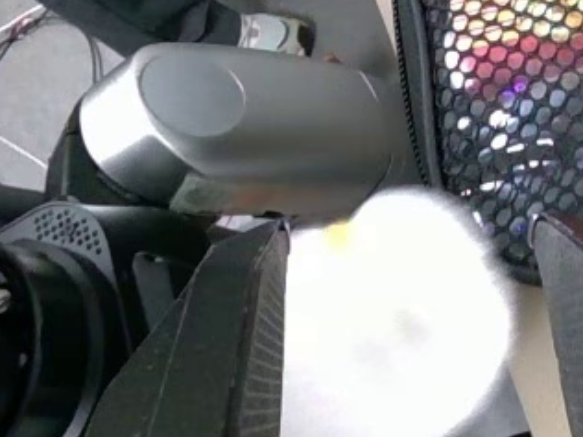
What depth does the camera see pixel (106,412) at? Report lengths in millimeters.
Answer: Around 70 mm
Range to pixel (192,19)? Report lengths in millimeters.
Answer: Around 1022 mm
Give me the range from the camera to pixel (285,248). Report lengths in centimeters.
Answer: Around 10.3 cm
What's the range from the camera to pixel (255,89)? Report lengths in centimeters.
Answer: Around 37.2 cm
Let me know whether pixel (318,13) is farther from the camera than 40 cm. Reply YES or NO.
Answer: YES
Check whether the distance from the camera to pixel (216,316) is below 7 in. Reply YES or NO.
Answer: YES
